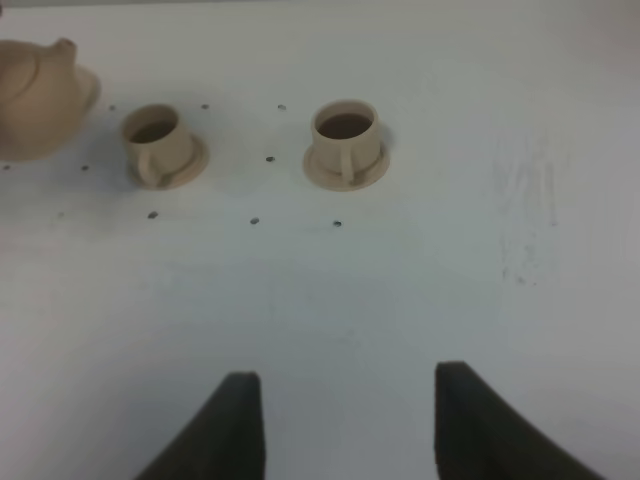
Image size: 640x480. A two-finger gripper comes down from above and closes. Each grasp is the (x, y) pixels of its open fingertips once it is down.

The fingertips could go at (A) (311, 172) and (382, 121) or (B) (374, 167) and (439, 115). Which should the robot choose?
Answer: A

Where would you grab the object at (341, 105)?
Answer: [[302, 152], [393, 140]]

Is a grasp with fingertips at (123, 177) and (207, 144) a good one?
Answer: Yes

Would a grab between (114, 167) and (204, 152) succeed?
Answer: Yes

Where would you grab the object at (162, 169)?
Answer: [[118, 166], [202, 135]]

